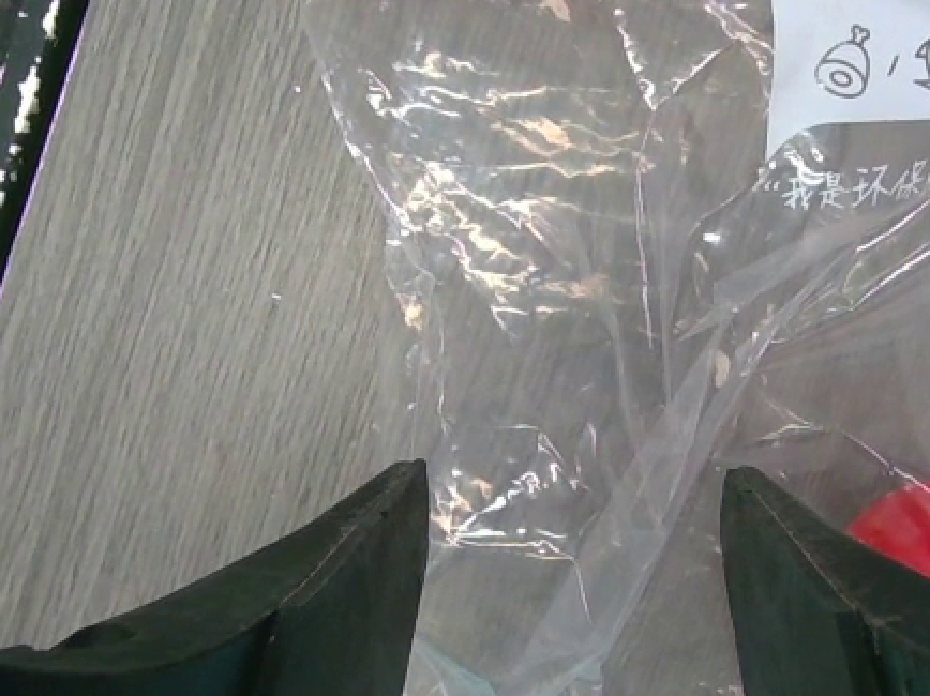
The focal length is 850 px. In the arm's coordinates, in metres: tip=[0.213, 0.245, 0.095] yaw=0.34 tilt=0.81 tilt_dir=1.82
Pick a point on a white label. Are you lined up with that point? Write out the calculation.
White label: pixel (898, 28)
Going straight down, the gripper lands at: (546, 425)
Offset right in the picture: about 0.064 m
Offset up in the picture: about 0.085 m
Picture right, in the arm's axes = (cos(yaw), sin(yaw)) = (cos(0.34), sin(0.34)) = (0.943, 0.333)
Picture up, in the arm's axes = (-sin(yaw), cos(yaw)) = (-0.333, 0.943)
Move = offset right * picture right + offset up * picture up = 0.064 * (0.943, 0.333) + 0.085 * (-0.333, 0.943) = (0.032, 0.101) m
Goal = tip + move = (0.213, 0.245) + (0.032, 0.101) = (0.245, 0.346) m
Distance to move = sqrt(0.032^2 + 0.101^2) = 0.106 m
Lined up (within 0.02 m)? 0.106 >= 0.02, so no
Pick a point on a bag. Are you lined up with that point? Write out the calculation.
Bag: pixel (836, 174)
Going straight down, the gripper lands at: (546, 425)
Offset right in the picture: about 0.080 m
Offset up in the picture: about 0.069 m
Picture right, in the arm's axes = (cos(yaw), sin(yaw)) = (cos(0.34), sin(0.34)) = (0.943, 0.333)
Picture up, in the arm's axes = (-sin(yaw), cos(yaw)) = (-0.333, 0.943)
Move = offset right * picture right + offset up * picture up = 0.080 * (0.943, 0.333) + 0.069 * (-0.333, 0.943) = (0.052, 0.092) m
Goal = tip + move = (0.213, 0.245) + (0.052, 0.092) = (0.265, 0.337) m
Distance to move = sqrt(0.052^2 + 0.092^2) = 0.106 m
Lined up (within 0.02 m)? 0.106 >= 0.02, so no
